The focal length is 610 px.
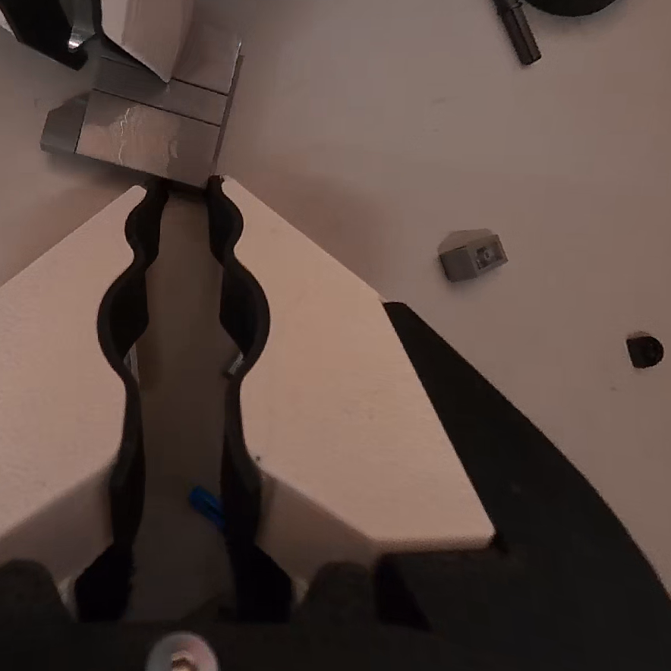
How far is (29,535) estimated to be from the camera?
0.06 meters

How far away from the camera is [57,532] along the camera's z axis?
6.5cm

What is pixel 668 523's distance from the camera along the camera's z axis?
20.0 cm

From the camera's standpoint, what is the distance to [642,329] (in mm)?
197

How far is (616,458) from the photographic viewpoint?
19.4cm

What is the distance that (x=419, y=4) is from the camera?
0.559 ft

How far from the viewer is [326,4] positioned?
0.16 meters

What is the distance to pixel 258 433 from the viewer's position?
0.08m
